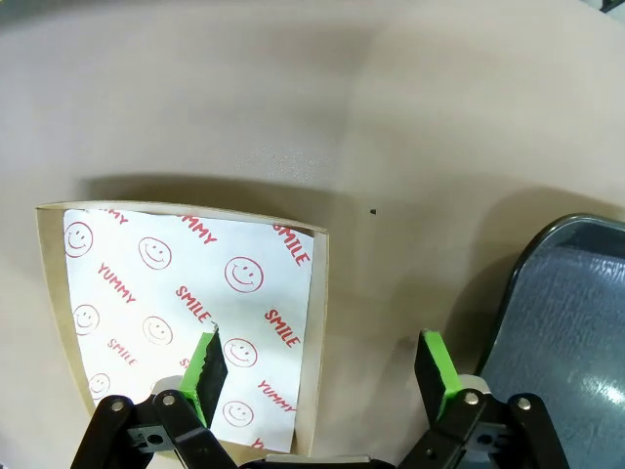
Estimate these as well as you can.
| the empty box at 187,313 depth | 0.164m. |
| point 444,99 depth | 0.125m. |
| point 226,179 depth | 0.144m. |
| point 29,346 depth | 0.195m. |
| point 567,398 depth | 0.158m. |
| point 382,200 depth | 0.140m. |
